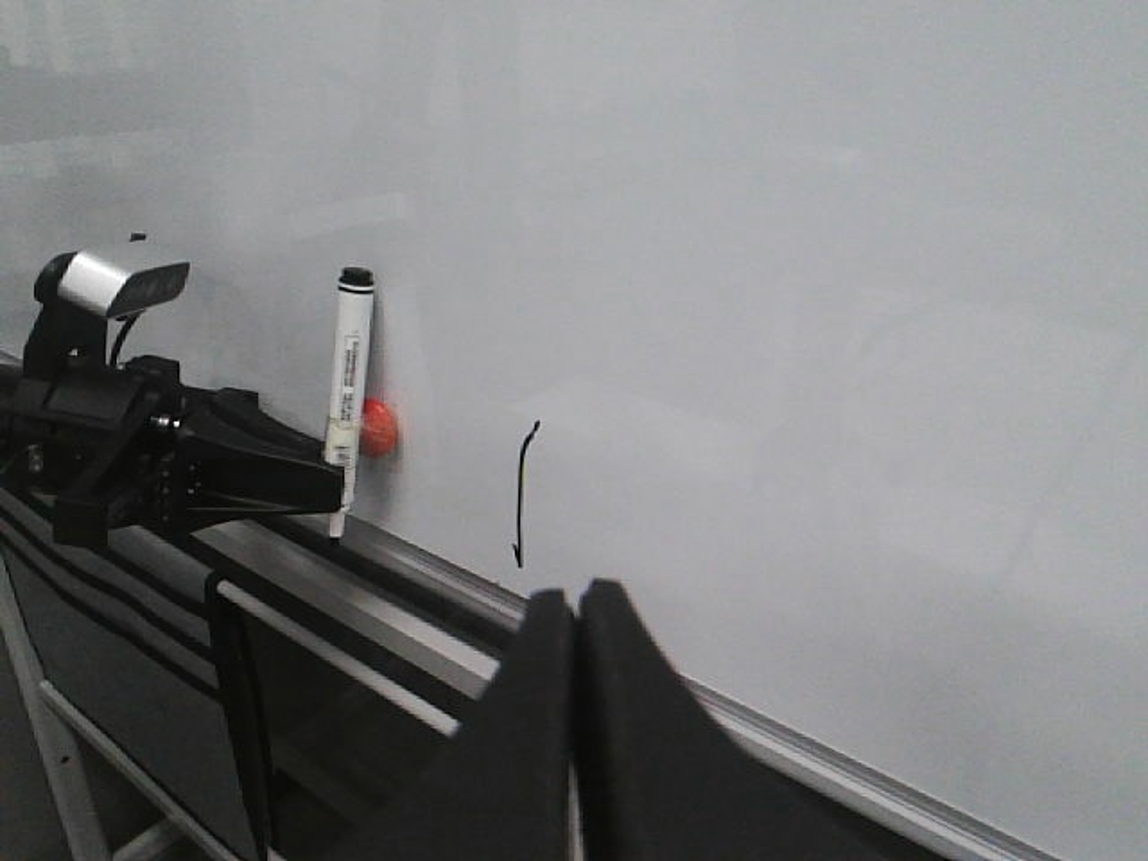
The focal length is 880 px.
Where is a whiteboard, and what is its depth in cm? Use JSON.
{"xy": [799, 264], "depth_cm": 27.0}
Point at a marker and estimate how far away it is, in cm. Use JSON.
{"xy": [356, 286], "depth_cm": 38.5}
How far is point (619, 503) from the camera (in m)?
0.348
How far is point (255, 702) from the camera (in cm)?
65.2
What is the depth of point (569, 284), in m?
0.328
